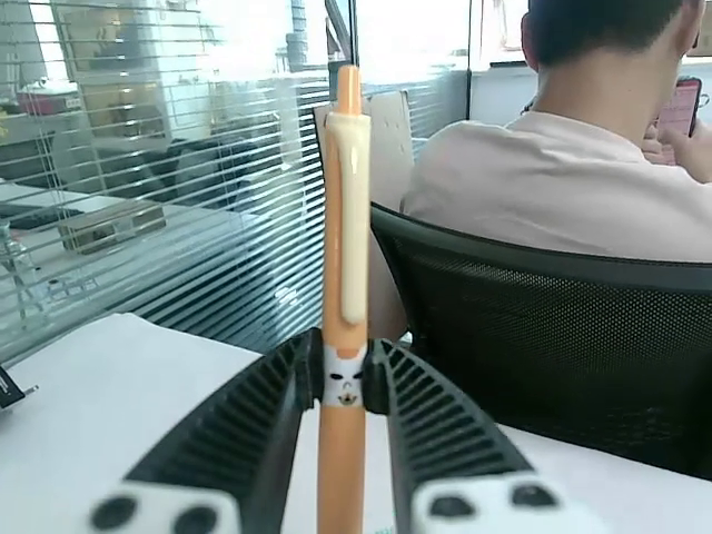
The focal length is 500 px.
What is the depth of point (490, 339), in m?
0.541
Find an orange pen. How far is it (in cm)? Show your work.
Pixel: (342, 425)
Opposite edges: (324, 299), (366, 300)
Size in the image = √((366 − 324)² + (300 − 299)²) = 42 px
Physical size ≈ 1.1 cm
Depth = focal length × physical size / size in the image = 500 × 1.1 / 42 = 13.1 cm
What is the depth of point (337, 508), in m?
0.136
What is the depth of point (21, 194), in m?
0.708
